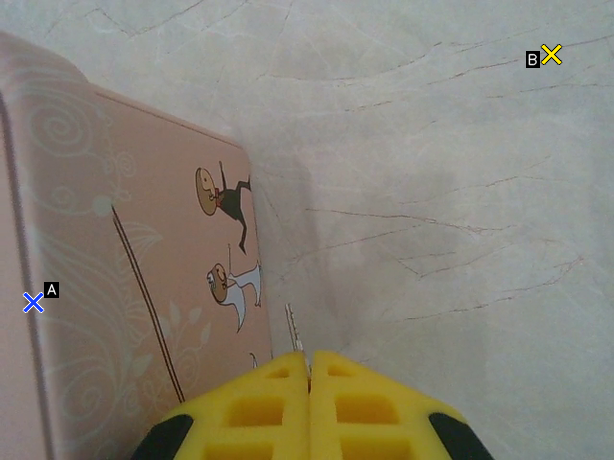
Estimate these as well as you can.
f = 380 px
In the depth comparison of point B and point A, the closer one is point A.
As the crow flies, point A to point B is 14 cm.
